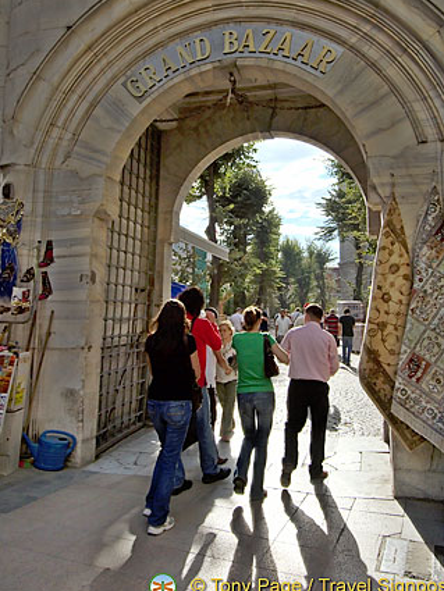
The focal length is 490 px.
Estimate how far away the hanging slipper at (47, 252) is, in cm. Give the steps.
Edge pixels: (51, 239), (41, 269)
Physical size across the line of sight ≈ 31.9 cm
Size in pixels = √((51 − 41)² + (269 − 239)²) = 32 px
Distance = focal length × physical size ÷ size in pixels = 490 × 31.9 ÷ 32 = 488.5 cm
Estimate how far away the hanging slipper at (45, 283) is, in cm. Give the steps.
Edge pixels: (46, 270), (43, 300)
Physical size across the line of sight ≈ 31.0 cm
Size in pixels = √((46 − 43)² + (300 − 270)²) = 30 px
Distance = focal length × physical size ÷ size in pixels = 490 × 31.0 ÷ 30 = 506.3 cm
